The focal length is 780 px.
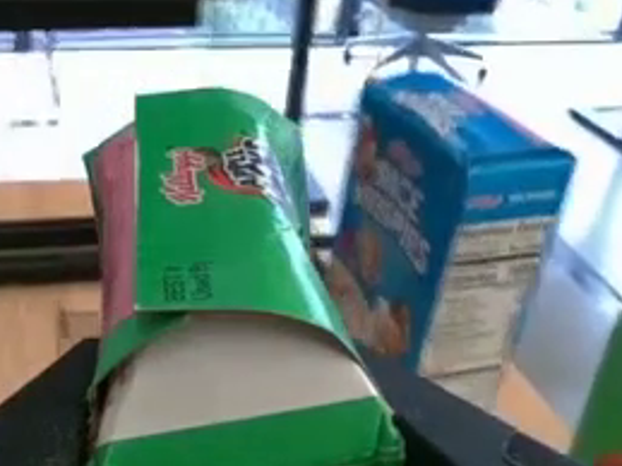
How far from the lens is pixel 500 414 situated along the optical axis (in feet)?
1.122

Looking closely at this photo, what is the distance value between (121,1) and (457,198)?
759mm

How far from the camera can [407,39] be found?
3.797 meters

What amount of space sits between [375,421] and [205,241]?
1.07 inches

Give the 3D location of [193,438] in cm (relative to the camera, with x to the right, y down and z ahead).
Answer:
(-1.2, 2.0, 7.5)

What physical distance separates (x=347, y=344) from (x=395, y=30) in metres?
3.862

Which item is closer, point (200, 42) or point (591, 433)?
point (591, 433)

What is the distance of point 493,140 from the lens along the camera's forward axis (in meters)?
0.272

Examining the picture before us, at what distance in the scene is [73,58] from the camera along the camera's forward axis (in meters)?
3.494

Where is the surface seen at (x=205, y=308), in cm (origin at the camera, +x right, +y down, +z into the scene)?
(-1.1, 0.8, 8.1)

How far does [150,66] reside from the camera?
138.85 inches

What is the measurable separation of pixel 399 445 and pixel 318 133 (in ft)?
9.904

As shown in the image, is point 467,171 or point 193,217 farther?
point 467,171

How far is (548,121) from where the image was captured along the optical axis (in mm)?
3489

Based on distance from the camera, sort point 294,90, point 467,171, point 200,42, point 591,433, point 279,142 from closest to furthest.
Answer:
1. point 279,142
2. point 591,433
3. point 467,171
4. point 294,90
5. point 200,42

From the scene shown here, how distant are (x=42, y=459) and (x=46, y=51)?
374.3 centimetres

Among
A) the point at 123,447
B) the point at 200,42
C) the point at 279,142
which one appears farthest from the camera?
the point at 200,42

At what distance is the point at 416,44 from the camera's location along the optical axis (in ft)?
12.353

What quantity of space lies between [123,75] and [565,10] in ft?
6.745

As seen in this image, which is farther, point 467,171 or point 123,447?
point 467,171

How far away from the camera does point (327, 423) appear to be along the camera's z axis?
7.8 cm

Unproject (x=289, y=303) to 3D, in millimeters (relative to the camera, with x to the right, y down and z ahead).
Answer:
(-3, 7, 82)

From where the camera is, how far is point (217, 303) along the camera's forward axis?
81mm
